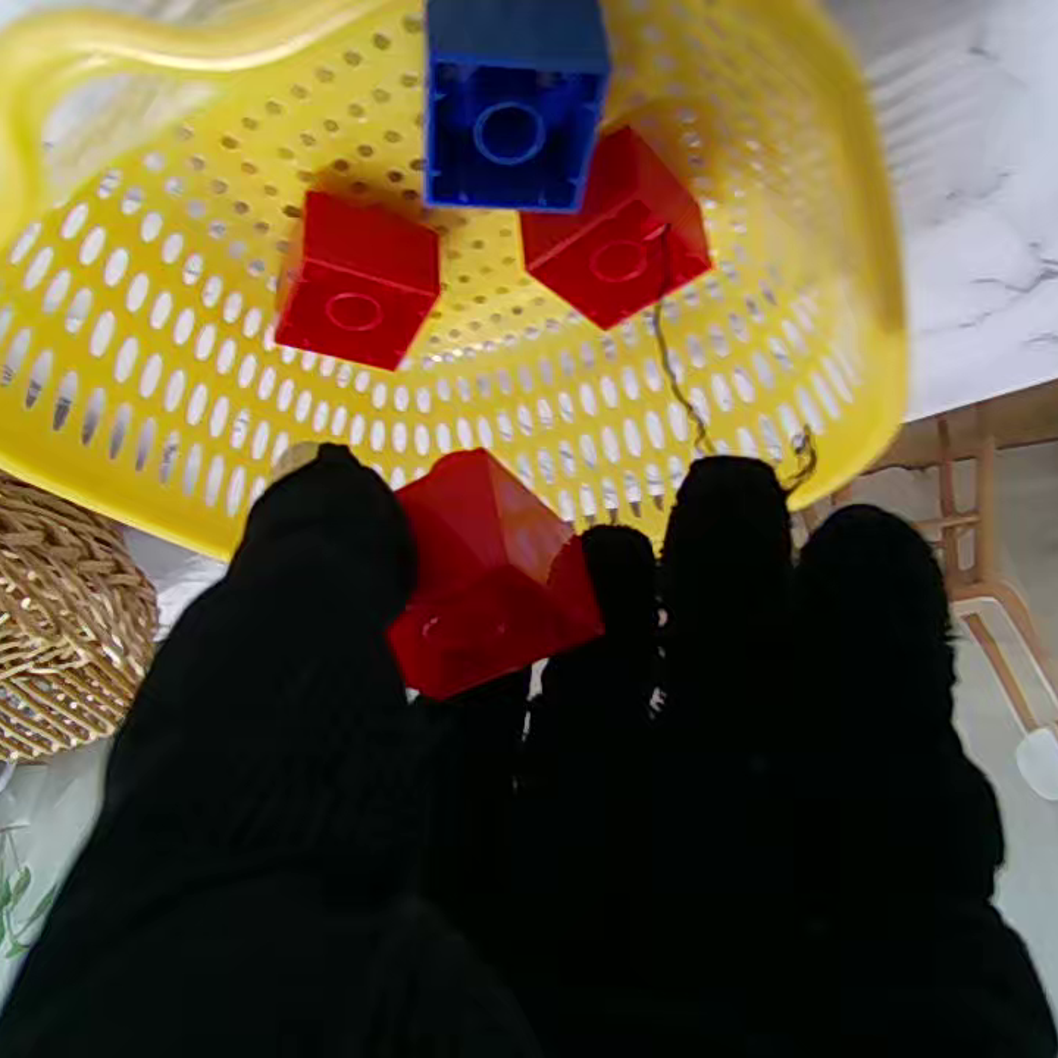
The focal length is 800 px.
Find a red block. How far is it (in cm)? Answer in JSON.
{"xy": [620, 252], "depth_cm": 18.1}
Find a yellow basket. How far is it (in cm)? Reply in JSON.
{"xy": [97, 365], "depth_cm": 16.8}
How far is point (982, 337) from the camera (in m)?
0.264
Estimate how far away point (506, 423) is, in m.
0.242
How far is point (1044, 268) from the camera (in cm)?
23.4
